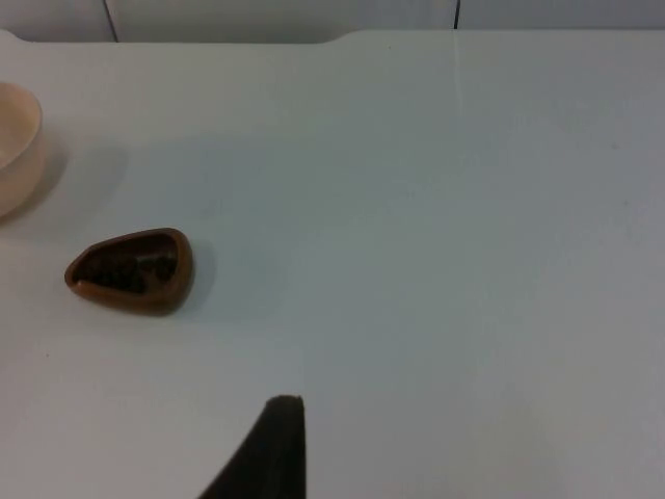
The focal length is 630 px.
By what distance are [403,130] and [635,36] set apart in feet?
1.000

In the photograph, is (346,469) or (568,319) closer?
(346,469)

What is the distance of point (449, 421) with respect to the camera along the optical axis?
41.2 centimetres

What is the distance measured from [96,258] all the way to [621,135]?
0.475 meters

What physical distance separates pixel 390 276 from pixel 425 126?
0.191 m

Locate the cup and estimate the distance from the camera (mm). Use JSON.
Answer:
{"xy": [133, 271], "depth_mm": 483}

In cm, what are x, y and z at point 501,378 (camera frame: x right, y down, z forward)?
(11.5, 7.5, 43.1)

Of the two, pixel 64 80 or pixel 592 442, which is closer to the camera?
pixel 592 442

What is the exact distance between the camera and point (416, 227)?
52.6cm

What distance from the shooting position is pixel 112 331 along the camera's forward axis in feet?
1.538

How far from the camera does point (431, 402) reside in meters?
0.421

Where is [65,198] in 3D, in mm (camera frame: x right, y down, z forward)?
(-234, -61, 562)

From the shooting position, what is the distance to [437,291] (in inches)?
18.94

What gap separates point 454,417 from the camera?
0.414 meters

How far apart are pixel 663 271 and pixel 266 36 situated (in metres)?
0.498

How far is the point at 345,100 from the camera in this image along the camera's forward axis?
64.2 cm

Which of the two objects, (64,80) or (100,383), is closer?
(100,383)

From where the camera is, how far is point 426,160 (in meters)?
0.579
